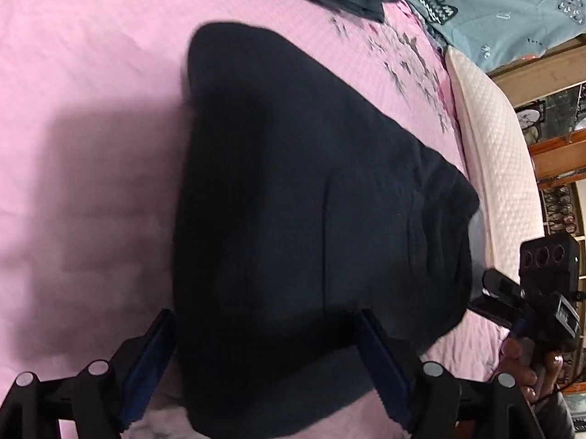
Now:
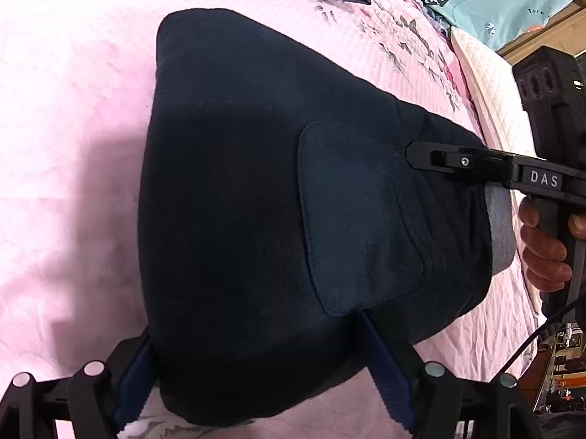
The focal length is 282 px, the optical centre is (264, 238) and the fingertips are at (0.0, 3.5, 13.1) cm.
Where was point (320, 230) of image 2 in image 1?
[338, 259]
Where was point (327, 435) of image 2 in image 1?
[322, 437]
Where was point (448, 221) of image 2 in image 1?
[442, 254]
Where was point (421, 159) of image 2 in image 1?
[430, 201]
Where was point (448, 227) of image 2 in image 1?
[441, 260]
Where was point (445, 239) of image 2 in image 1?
[436, 270]
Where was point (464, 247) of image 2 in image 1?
[450, 278]
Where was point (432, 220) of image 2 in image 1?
[429, 254]
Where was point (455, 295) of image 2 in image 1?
[436, 319]
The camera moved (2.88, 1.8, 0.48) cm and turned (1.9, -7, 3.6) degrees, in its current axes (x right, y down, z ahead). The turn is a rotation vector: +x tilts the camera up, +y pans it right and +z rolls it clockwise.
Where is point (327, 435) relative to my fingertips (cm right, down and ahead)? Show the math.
Match in image 1: (322, 437)
Lens distortion: too large to triangulate
Depth by eye ≈ 14.8 cm
Right of the camera ≈ 4.1 cm
Down from the camera ≈ 12.9 cm
From the fingertips = (right, down, depth) - fingertips = (4.1, 12.9, 14.8) - (0.0, 3.5, 13.1) = (4.1, 9.4, 1.7) cm
Between the fingers? no
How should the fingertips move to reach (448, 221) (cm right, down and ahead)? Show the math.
Match in image 1: (442, 254)
Lens distortion: large, but it has little effect on this depth
Corrected for the turn = (442, 254) rotated by (-1.9, 7, -3.6) degrees = (496, 252)
Shift in x = 496 - 448 = 48 px
Pixels from centre = 496 - 264 = 232 px
Depth = (focal length * move right - pixels from centre * move ahead) / shift = (282 * 2.88 - 232 * 0.48) / 48 = (812.16 - 111.36) / 48 = 700.8 / 48 = 14.6 cm
Right of the camera ≈ 11.4 cm
Down from the camera ≈ -1.1 cm
From the fingertips = (right, down, depth) - fingertips = (11.4, -1.1, 14.6) - (0.0, 3.5, 13.1) = (11.4, -4.6, 1.5) cm
Between the fingers? no
